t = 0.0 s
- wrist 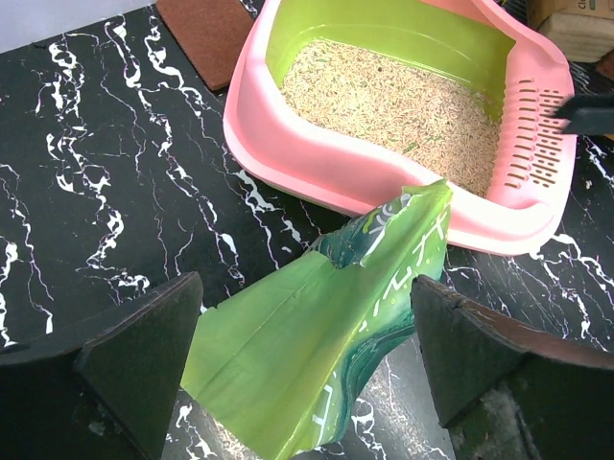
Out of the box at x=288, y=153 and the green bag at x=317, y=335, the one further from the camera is the box.
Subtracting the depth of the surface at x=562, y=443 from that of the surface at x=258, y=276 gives 348 millimeters.
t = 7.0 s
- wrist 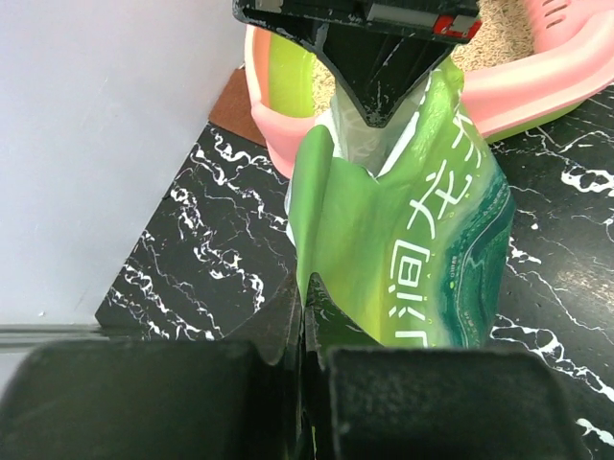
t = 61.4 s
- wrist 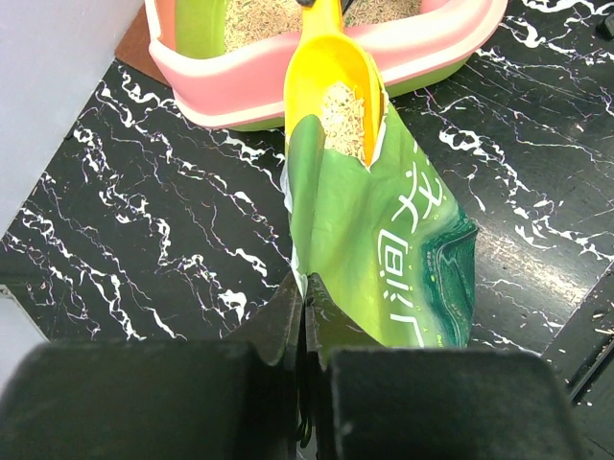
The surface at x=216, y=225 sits 484 millimeters from the camera.
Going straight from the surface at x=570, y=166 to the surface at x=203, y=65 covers 366 millimeters.
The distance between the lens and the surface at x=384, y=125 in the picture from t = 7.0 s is 216 millimeters.
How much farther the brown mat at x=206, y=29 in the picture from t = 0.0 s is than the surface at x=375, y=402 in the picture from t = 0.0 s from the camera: 88 millimeters.
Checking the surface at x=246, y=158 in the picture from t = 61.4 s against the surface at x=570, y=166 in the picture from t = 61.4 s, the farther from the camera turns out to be the surface at x=246, y=158 in the picture from t = 61.4 s.
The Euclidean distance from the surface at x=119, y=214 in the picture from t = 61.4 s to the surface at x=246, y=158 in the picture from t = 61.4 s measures 213 millimeters.
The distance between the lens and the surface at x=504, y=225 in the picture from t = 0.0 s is 349 millimeters.
